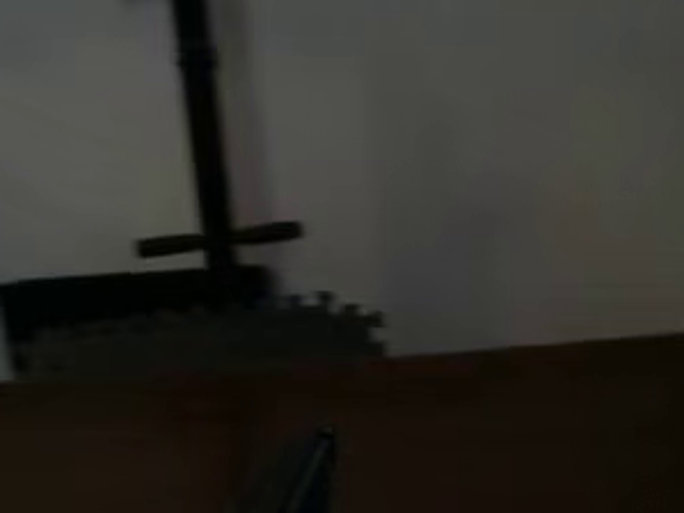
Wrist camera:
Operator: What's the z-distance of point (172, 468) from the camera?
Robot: The camera is 512mm from point (172, 468).
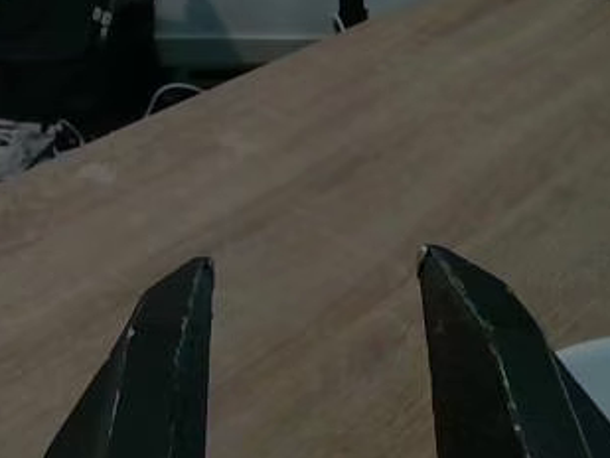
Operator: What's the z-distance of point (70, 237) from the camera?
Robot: The camera is 415mm from point (70, 237).
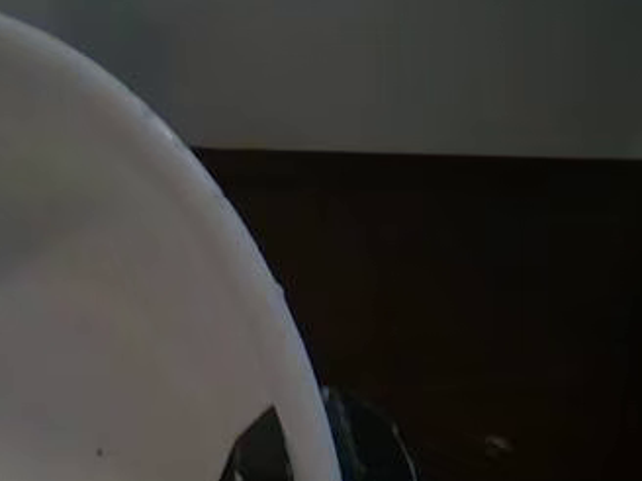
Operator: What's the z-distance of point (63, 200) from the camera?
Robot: The camera is 108mm from point (63, 200).
